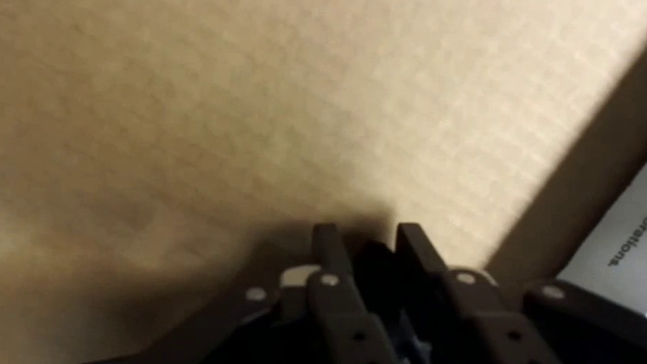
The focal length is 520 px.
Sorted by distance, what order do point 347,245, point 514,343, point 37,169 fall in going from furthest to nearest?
point 347,245, point 37,169, point 514,343

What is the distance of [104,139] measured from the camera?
15.4cm

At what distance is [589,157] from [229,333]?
0.452 ft

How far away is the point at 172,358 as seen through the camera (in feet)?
0.311

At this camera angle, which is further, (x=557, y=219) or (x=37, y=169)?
(x=557, y=219)

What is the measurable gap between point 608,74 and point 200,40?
0.128 metres

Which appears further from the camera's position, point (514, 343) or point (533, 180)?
point (533, 180)

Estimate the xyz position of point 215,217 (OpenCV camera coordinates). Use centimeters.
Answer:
(-3.5, 1.2, 16.6)

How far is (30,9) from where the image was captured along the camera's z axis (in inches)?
5.60

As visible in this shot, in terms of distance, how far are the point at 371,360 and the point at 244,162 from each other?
0.088 metres

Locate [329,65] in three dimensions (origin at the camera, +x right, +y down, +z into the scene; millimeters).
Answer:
(1, -35, 160)

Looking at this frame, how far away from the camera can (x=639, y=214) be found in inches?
6.82

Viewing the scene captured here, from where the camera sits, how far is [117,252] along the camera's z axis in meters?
0.163

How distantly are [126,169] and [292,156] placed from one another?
52mm

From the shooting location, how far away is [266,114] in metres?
0.160

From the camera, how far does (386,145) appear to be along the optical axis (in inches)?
6.64

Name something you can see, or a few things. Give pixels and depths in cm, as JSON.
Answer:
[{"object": "black socks", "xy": [377, 265], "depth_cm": 16.7}]

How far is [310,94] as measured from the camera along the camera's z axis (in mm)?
161
